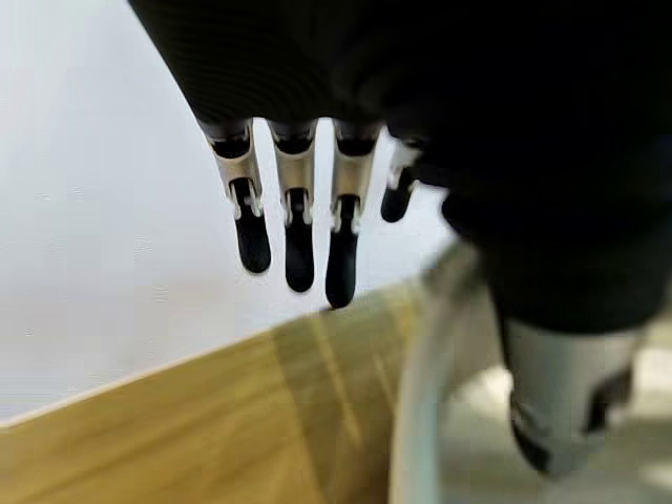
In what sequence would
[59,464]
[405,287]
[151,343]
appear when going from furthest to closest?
[405,287]
[151,343]
[59,464]

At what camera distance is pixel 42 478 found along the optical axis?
87 mm

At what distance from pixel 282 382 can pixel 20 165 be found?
0.392 ft

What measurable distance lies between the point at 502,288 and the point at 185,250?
4.54 inches

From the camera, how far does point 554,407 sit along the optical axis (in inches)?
3.07

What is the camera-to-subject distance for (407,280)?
155mm

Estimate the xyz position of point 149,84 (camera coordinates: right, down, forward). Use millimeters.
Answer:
(-81, -78, 135)

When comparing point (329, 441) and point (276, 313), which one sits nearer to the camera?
point (329, 441)

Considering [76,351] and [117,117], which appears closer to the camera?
[76,351]

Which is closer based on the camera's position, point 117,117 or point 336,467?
point 336,467

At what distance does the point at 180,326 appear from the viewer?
11.7 cm

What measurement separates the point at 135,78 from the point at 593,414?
0.195 metres

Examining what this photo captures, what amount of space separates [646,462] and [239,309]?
0.521 feet

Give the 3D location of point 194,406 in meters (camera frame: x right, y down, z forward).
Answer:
(-0.047, 0.043, 0.104)

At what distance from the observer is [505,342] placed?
0.235ft

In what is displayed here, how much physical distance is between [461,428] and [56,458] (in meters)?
0.121

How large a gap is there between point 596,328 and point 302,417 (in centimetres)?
9.1

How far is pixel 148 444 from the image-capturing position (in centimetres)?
9.7

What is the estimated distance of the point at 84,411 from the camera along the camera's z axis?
3.80 inches

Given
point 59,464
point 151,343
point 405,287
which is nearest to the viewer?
point 59,464

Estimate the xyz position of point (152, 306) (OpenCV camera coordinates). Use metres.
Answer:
(-0.068, 0.012, 0.116)

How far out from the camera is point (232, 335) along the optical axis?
0.123 m

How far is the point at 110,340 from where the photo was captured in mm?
109
